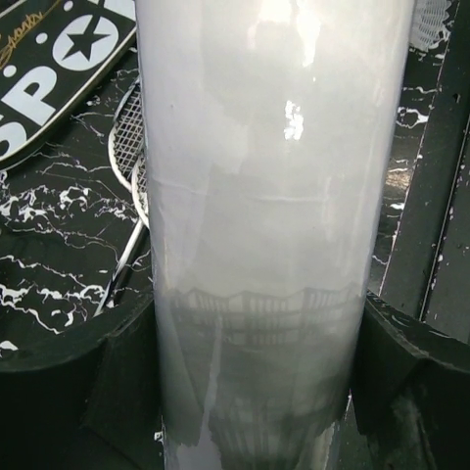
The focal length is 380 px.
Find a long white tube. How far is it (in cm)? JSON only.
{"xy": [272, 95], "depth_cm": 7.0}
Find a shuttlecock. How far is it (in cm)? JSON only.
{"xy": [429, 31], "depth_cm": 44.0}
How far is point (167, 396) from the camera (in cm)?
10.5
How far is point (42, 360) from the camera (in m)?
0.068
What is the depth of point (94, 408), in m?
0.071
